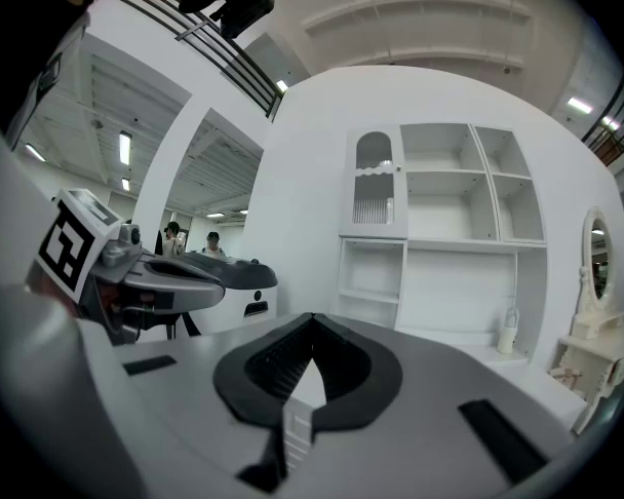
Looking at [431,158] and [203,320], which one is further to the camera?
[431,158]

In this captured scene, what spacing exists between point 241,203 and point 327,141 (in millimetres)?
3294

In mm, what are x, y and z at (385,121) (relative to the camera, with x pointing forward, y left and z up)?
(888, -555, 958)

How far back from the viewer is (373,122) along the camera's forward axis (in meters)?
0.937

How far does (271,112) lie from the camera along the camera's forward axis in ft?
5.655

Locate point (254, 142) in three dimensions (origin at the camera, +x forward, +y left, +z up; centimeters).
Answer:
(147.6, 66.5, 121.1)

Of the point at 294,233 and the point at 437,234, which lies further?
the point at 294,233

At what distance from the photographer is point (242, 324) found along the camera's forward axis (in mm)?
683

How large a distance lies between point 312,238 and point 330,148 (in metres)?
0.746

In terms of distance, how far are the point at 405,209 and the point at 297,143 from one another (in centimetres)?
124.8

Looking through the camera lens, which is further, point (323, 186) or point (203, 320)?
point (323, 186)

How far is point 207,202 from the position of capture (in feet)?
13.233

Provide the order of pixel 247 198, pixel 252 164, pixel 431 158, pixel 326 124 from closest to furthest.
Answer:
pixel 431 158
pixel 326 124
pixel 252 164
pixel 247 198

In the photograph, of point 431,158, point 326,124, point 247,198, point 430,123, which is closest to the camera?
point 430,123

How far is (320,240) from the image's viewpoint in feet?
3.370

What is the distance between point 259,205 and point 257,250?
0.436 metres

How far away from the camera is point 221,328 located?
2.018 ft

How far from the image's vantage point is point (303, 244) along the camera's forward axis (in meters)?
1.095

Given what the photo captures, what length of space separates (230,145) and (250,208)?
45.58 inches

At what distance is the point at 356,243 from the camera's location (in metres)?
0.728

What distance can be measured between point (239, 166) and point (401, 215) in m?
2.612

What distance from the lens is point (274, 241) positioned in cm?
124.6

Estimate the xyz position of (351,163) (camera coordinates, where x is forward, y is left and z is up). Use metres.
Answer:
(0.721, -0.205, 0.443)
